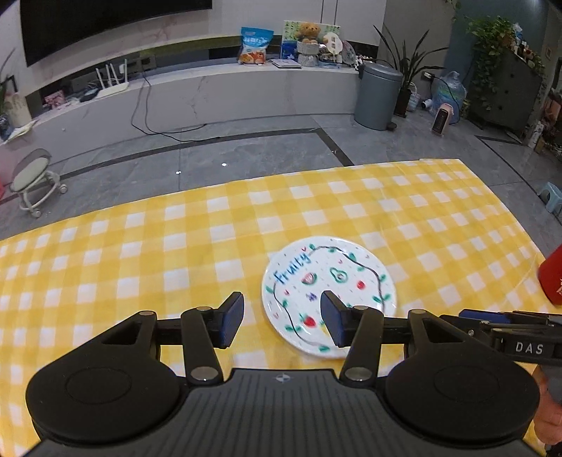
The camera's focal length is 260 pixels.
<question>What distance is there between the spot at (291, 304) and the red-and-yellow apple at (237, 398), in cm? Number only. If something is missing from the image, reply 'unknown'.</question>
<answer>unknown</answer>
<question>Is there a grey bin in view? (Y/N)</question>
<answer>Y.</answer>
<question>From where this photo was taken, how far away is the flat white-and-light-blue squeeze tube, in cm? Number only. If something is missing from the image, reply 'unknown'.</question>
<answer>unknown</answer>
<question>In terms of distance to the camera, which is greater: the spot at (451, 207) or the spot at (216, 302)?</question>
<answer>spot at (451, 207)</answer>
